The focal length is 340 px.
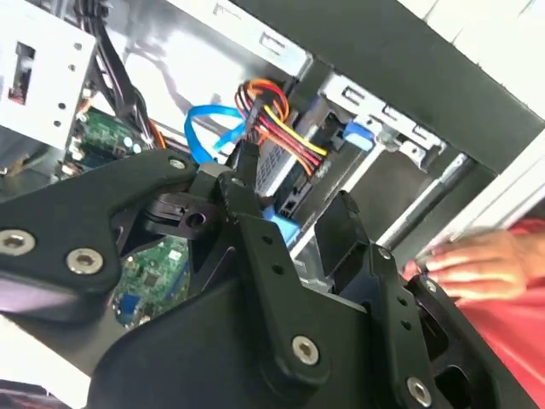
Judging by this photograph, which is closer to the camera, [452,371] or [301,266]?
[452,371]

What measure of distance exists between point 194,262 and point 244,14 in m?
0.104

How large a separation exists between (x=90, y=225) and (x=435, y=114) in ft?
0.541

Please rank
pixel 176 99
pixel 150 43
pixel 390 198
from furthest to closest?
pixel 176 99 → pixel 150 43 → pixel 390 198

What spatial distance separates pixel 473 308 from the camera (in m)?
0.718

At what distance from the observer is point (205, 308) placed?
0.226 feet

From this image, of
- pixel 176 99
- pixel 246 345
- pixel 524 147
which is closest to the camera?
pixel 246 345

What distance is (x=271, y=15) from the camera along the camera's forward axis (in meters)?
0.139

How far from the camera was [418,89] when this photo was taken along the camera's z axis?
0.162 metres

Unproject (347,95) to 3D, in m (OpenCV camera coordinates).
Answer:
(0.038, -0.053, 0.166)

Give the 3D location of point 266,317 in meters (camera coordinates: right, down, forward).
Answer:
(-0.001, 0.022, 0.065)

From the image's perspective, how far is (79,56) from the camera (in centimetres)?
14.9

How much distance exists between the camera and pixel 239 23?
14.3cm

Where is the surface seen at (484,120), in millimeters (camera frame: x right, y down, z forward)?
(112, -43, 175)

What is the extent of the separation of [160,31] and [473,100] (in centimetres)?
25.1

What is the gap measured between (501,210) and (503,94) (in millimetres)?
347

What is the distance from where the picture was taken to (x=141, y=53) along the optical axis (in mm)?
298

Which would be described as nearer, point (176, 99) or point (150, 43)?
point (150, 43)

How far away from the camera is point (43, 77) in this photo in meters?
0.153

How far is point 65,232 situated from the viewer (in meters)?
0.066

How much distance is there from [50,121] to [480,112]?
0.216m

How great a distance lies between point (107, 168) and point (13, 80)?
109 millimetres

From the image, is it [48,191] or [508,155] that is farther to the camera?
[508,155]
